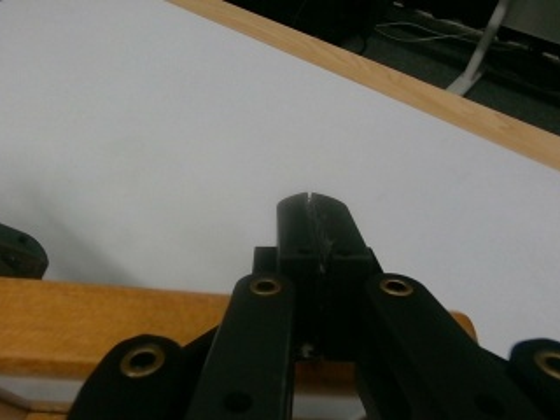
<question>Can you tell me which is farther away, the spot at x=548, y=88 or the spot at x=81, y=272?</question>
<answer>the spot at x=548, y=88</answer>
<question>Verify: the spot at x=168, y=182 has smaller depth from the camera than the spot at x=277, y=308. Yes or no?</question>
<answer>no</answer>
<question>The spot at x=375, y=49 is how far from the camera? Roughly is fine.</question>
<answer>181 cm</answer>
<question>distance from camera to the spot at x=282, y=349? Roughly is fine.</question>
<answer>5 cm</answer>
